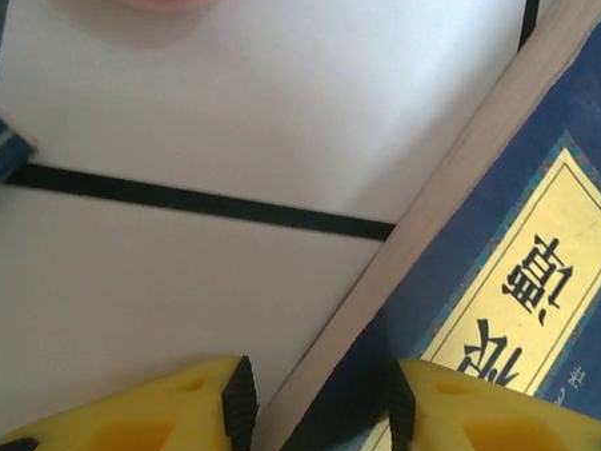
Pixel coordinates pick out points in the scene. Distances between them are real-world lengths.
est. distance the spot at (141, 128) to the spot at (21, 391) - 44 mm.
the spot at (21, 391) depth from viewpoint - 83 mm.
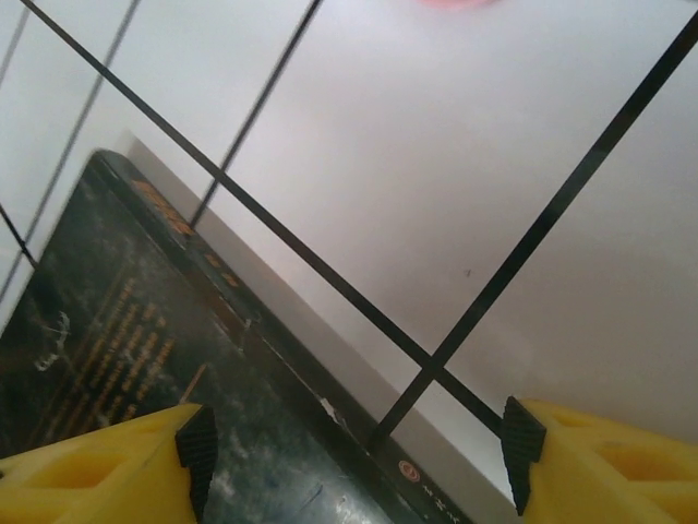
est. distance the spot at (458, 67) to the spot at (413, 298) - 62 mm.
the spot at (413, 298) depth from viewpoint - 113 mm.
